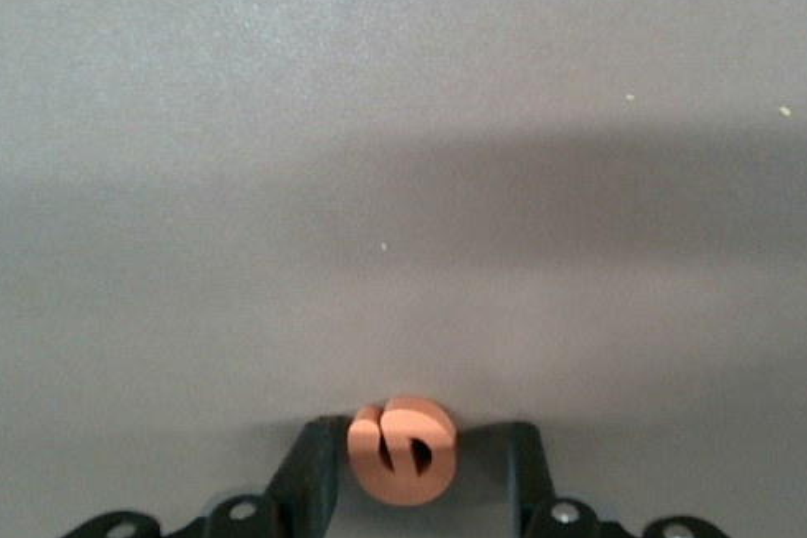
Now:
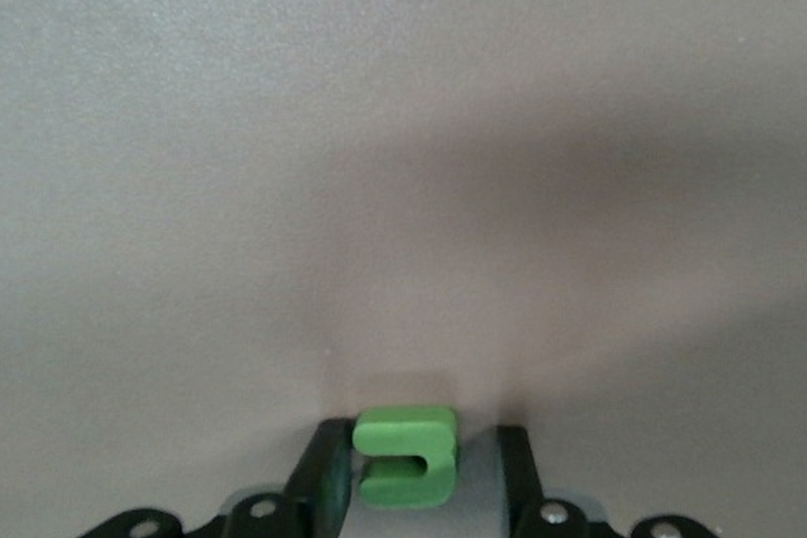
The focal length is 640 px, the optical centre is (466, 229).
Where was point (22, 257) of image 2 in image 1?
out of view
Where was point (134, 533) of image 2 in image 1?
on the gripper
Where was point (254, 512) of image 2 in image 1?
on the gripper
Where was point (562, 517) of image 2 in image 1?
on the gripper
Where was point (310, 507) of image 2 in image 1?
on the gripper
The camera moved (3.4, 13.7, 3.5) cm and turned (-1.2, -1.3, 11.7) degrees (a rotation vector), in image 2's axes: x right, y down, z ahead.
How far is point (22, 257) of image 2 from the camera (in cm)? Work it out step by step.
In image 1: out of view, so can't triangulate
Depth by eye ≈ 14.8 cm
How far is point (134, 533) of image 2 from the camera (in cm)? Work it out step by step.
In image 1: it moves with the camera, so can't triangulate
Depth by eye ≈ 10.7 cm
